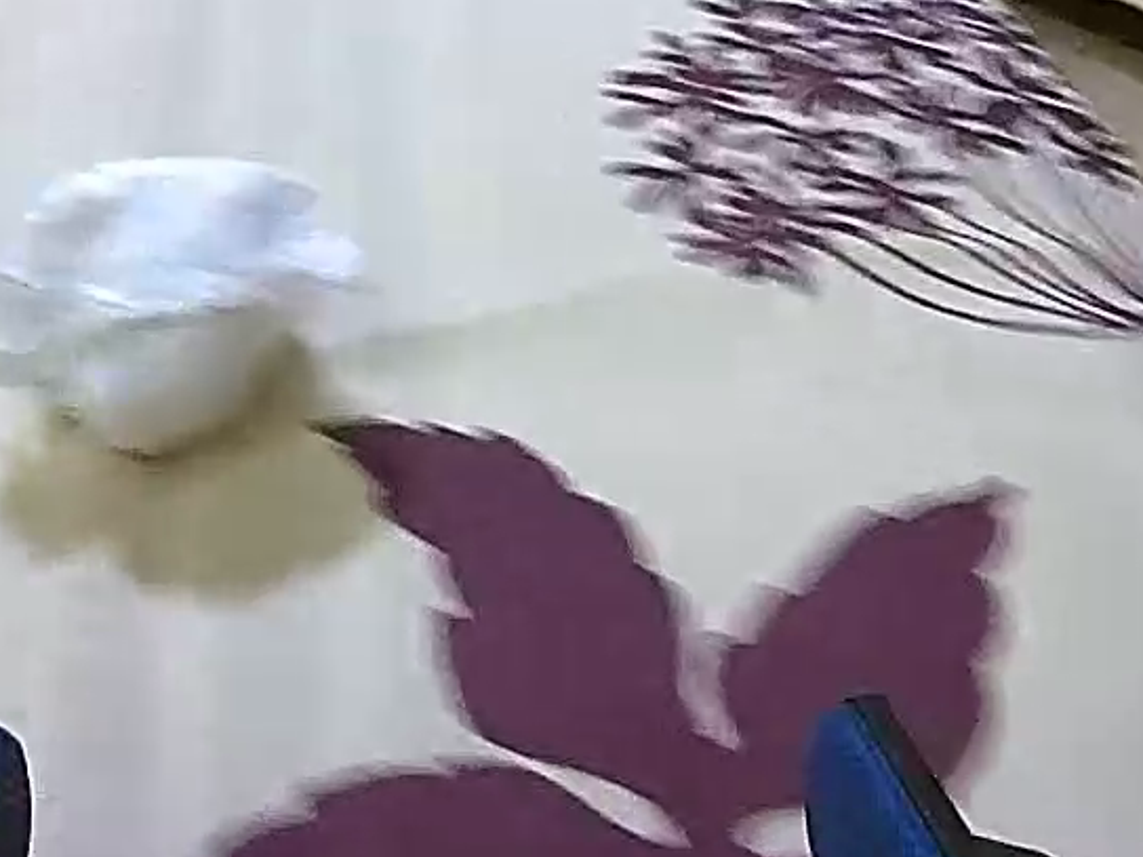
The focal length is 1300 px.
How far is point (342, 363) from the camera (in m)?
0.20
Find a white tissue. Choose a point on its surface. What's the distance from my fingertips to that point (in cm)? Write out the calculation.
Where the fingertips would meet: pixel (411, 742), depth ~ 13.1 cm
White tissue: pixel (146, 295), depth ~ 16.8 cm
Ahead = object depth - fingertip depth = 16.8 - 13.1 = 3.7 cm
Right of the fingertips ~ -3.5 cm
Down from the fingertips ~ -4.9 cm
Total distance = sqrt(ahead**2 + right**2 + down**2) = sqrt(3.7**2 + (-3.5)**2 + (-4.9)**2) = 7.1 cm
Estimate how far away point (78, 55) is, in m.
0.27
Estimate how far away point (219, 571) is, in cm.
17.3
